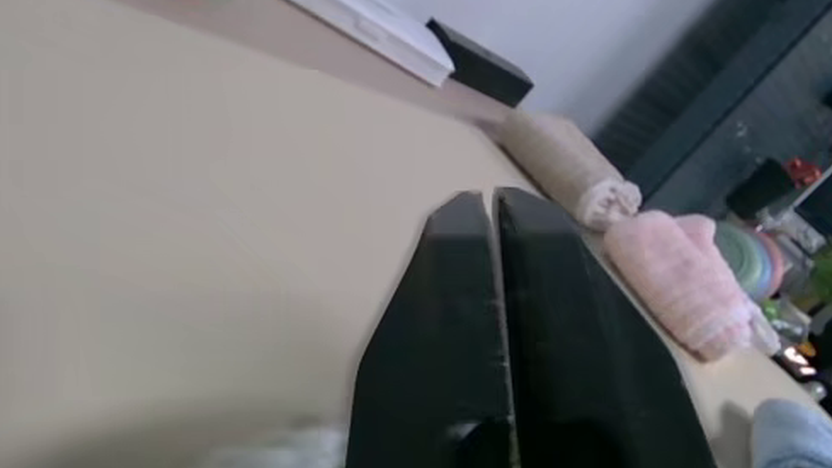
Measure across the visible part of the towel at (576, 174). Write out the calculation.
Real size ≈ 13.7 cm
Opposite edges: (514, 112), (620, 218)
Apparent size = sqrt((620 - 514)^2 + (218 - 112)^2) = 150 px
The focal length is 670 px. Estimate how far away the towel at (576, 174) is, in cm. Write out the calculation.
Distance = focal length * real size / apparent size = 670 * 13.7 / 150 = 61.2 cm
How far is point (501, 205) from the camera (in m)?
0.090
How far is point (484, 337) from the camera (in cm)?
6.2
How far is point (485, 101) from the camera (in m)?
0.747
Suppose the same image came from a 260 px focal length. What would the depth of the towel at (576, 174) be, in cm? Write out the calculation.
Distance = focal length * real size / apparent size = 260 * 13.7 / 150 = 23.7 cm
